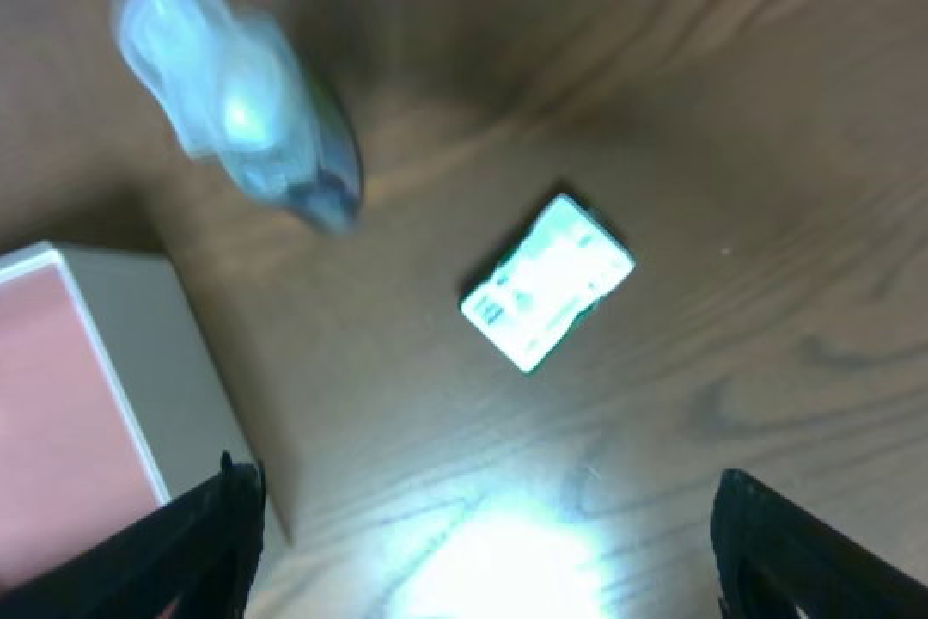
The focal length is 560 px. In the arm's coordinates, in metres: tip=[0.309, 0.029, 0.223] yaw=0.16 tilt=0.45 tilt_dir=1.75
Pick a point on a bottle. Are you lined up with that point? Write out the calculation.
Bottle: pixel (256, 117)
Going straight down, the gripper lands at: (492, 375)
Gap right in the image ≈ -0.087 m
Gap up in the image ≈ 0.106 m
Image right, in the arm's axes = (cos(yaw), sin(yaw)) = (cos(0.16), sin(0.16)) = (0.987, 0.159)
Image up, in the arm's axes = (-sin(yaw), cos(yaw)) = (-0.159, 0.987)
Move = gap right × image right + gap up × image up = -0.087 × (0.987, 0.159) + 0.106 × (-0.159, 0.987) = (-0.103, 0.091) m
Target = tip + move = (0.309, 0.029) + (-0.103, 0.091) = (0.206, 0.120) m
Length of the move = √((-0.103)² + 0.091²) = 0.137 m
Lined up (within 0.02 m)? 0.137 ≥ 0.02, so no
